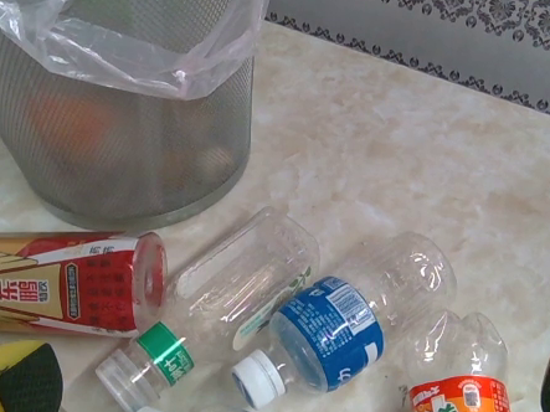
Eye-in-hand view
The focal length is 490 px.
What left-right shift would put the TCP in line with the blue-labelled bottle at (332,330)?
Right by 1.9 cm
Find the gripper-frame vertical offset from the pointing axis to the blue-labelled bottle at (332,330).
Down by 13.2 cm
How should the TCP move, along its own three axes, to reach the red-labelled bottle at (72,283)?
Left by 14.4 cm, down by 11.5 cm, forward by 18.0 cm
